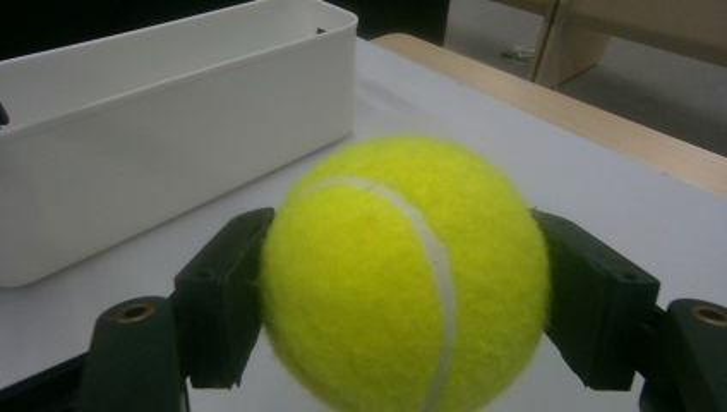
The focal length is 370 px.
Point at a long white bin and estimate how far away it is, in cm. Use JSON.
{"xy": [160, 112], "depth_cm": 20.8}
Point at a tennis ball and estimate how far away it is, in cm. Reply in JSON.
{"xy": [405, 287], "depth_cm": 6.5}
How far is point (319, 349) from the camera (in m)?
0.070
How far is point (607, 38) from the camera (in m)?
1.804
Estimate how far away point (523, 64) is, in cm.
188.7
